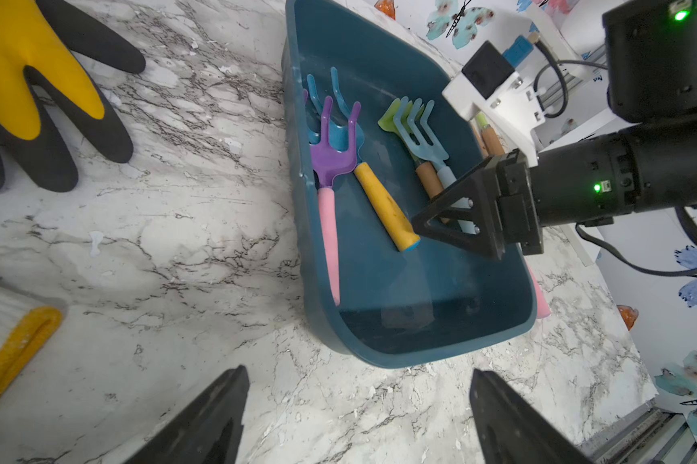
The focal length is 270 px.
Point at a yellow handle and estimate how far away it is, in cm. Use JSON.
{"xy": [392, 217], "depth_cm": 28.2}
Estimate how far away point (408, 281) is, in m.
0.286
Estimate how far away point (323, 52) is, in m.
0.336
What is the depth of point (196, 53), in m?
0.266
